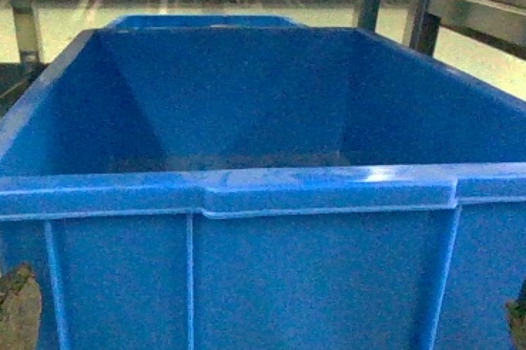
the blue crate at (265, 241) distance (gripper tips): 178 millimeters
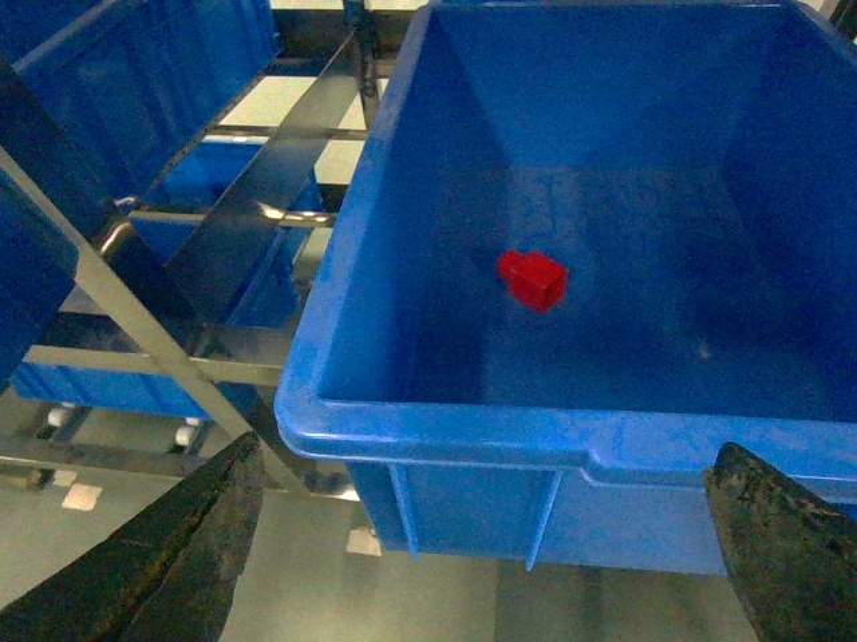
the bright red plastic block distance (gripper tips): 361 millimeters
